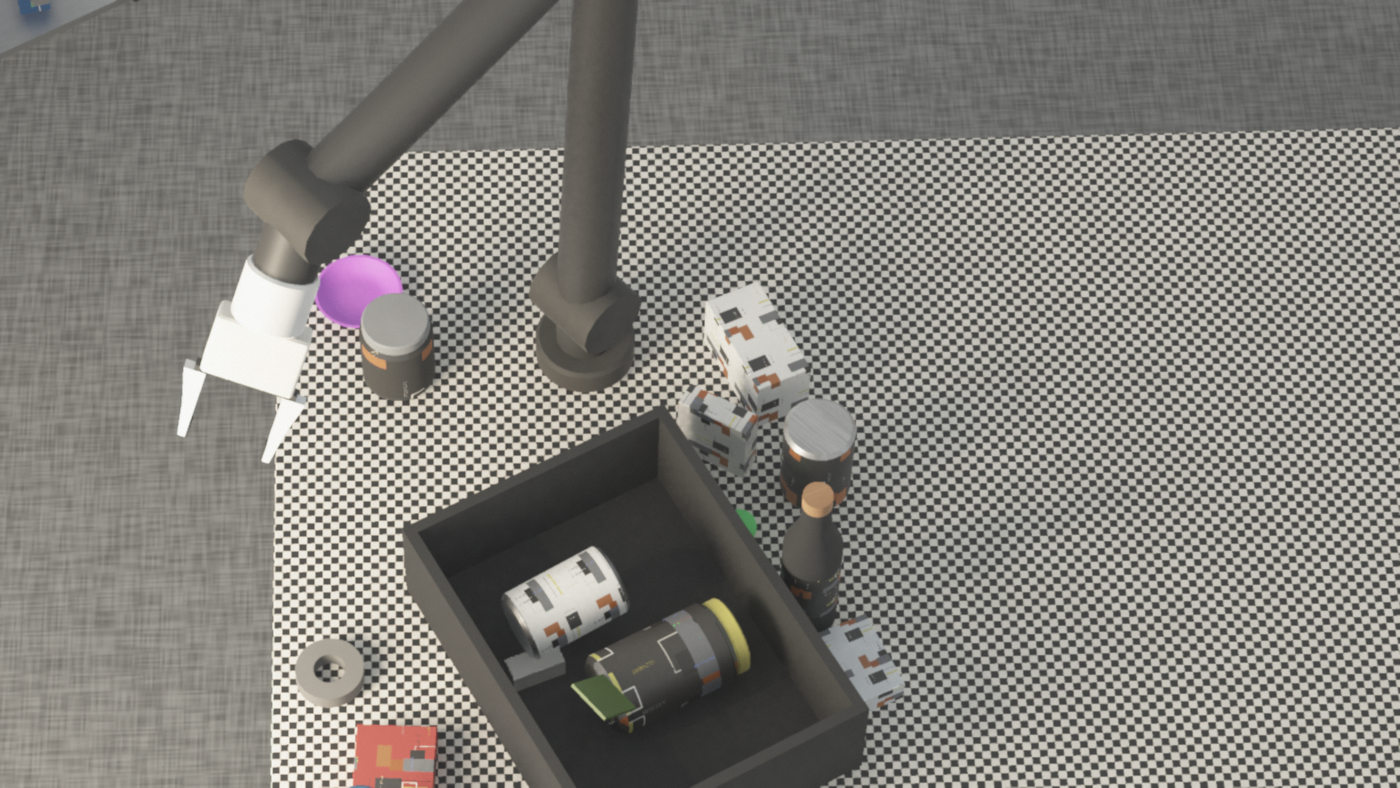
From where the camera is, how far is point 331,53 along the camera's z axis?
526.0cm

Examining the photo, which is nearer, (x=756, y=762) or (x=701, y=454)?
(x=756, y=762)

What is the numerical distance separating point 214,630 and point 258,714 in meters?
0.13

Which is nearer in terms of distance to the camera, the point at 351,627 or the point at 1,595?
the point at 351,627

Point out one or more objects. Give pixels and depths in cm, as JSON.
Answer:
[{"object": "box", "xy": [756, 353], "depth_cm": 391.4}, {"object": "jar", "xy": [673, 662], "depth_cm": 370.3}]

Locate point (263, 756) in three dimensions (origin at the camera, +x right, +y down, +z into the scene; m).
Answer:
(-0.541, 0.449, 4.669)

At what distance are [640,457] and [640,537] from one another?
0.274 ft

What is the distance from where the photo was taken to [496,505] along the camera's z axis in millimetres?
3778

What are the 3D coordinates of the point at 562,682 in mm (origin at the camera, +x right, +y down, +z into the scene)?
(-138, 290, 3781)

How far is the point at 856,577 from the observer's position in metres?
3.86

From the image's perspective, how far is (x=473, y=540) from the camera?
12.498ft

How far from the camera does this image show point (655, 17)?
17.417ft

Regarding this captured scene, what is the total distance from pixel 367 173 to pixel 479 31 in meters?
0.17

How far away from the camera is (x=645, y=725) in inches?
147.93

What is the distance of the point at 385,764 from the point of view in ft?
12.13

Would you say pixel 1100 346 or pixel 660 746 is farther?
pixel 1100 346

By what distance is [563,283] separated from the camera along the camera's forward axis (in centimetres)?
385.8

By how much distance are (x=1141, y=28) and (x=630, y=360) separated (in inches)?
62.65
